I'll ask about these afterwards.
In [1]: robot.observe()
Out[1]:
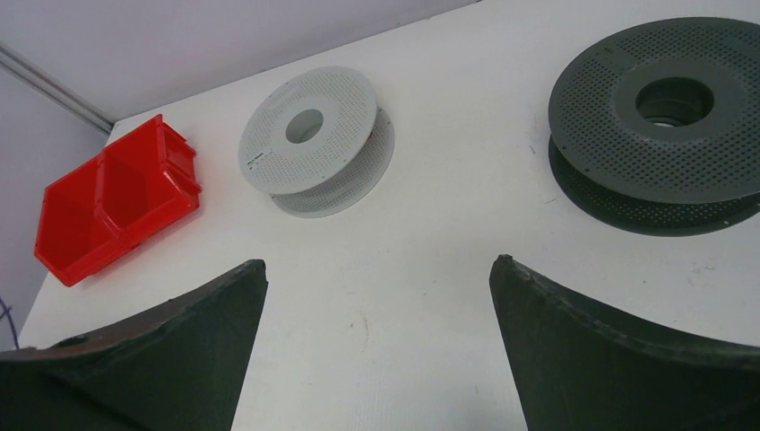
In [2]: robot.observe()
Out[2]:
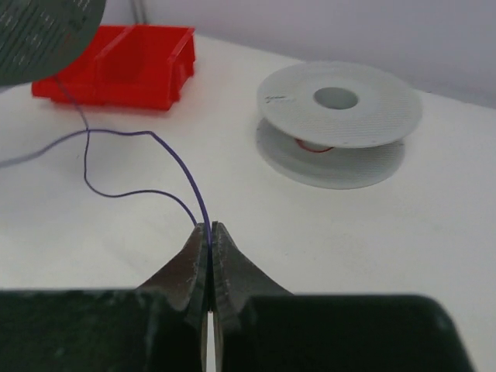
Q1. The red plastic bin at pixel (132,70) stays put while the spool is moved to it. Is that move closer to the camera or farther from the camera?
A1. Farther

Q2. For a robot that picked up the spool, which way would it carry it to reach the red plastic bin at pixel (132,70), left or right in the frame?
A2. Left

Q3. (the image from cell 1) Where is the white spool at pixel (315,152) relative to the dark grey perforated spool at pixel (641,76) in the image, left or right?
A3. Left

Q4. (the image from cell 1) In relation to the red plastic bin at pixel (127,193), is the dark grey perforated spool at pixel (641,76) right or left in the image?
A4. Right

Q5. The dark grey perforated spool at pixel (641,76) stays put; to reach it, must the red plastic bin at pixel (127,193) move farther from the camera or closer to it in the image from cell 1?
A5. Closer

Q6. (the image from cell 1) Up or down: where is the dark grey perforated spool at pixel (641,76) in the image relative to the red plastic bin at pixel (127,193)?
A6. Up

